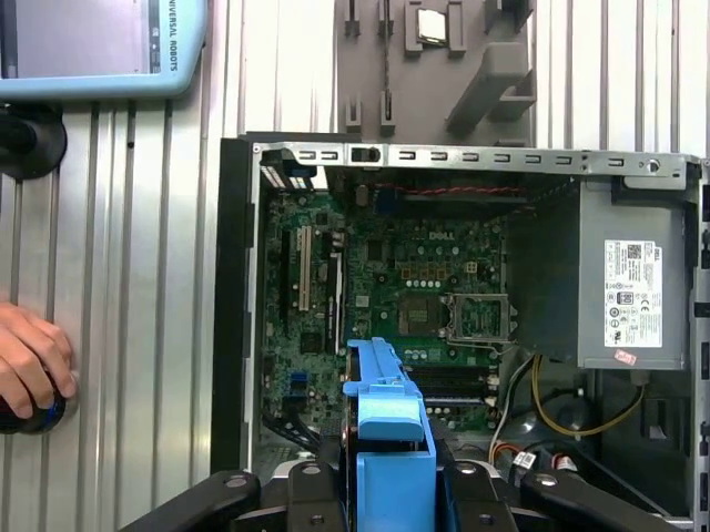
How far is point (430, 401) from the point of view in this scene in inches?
17.23

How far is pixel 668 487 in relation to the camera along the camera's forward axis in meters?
0.34

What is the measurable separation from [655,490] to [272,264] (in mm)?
393

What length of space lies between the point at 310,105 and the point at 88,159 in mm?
249

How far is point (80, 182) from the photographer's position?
0.47 meters

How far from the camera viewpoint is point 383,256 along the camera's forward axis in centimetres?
45.7

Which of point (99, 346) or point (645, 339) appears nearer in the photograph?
point (645, 339)

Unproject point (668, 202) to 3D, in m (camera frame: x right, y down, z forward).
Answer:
(0.232, -0.050, 0.319)

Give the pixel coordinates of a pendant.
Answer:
(101,45)

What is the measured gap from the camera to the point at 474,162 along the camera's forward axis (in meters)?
0.30

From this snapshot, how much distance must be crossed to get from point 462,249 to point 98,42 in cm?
43.2

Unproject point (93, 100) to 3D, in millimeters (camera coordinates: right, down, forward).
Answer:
(-275, -182, 464)

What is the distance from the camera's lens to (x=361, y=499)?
0.12 m

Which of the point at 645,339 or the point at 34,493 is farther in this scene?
the point at 34,493

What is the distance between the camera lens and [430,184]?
1.053 feet

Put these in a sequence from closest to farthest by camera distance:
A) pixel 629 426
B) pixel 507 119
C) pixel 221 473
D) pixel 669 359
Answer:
pixel 221 473
pixel 669 359
pixel 629 426
pixel 507 119

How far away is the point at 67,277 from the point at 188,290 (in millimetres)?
133

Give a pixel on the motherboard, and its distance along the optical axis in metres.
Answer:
(411, 288), 0.455 metres

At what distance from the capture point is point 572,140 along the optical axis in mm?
484
